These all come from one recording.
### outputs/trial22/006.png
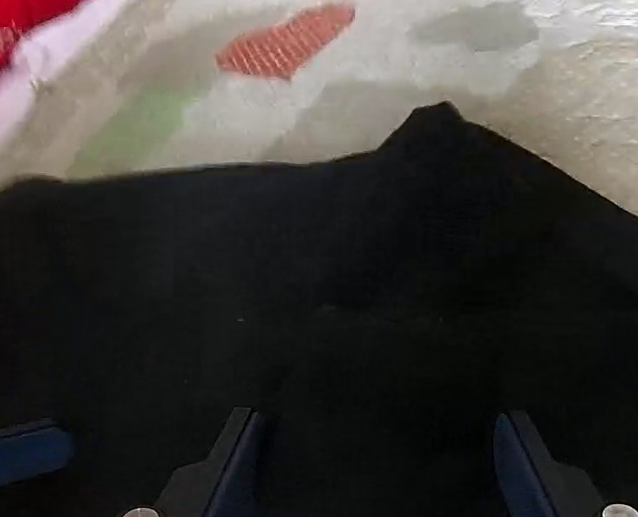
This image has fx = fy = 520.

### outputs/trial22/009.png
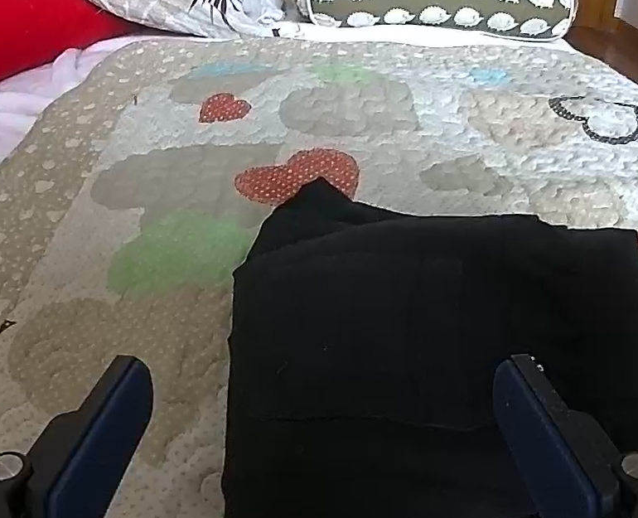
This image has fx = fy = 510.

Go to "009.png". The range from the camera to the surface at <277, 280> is 9in.
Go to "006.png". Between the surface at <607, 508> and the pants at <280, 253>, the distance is 5in.
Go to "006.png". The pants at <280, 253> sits 7in from the camera.
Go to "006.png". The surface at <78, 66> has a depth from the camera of 17in.
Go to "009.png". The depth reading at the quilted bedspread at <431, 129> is 17in.
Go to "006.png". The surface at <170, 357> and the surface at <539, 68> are 8in apart.
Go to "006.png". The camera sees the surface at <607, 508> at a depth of 3in.
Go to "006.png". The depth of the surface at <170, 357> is 6in.
